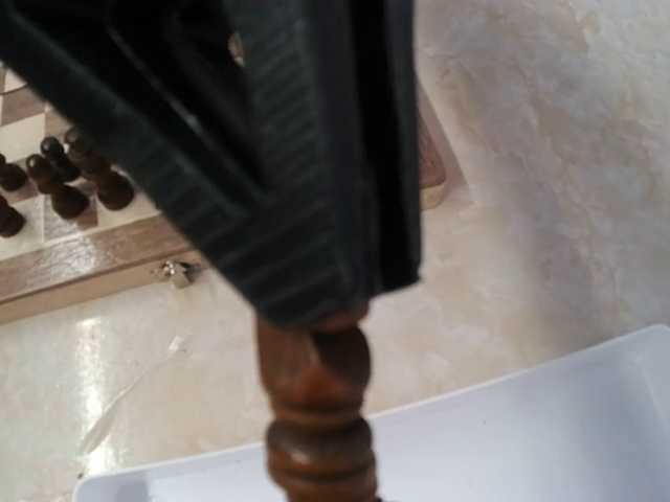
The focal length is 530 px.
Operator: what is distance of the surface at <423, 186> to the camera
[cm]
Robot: around 26.1 cm
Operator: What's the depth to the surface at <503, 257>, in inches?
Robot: around 10.6 in
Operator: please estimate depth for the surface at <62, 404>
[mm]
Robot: around 243 mm
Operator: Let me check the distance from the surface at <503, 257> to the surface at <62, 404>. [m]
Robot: around 0.235 m
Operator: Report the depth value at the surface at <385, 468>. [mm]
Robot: around 225 mm
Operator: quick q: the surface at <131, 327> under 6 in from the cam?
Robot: no
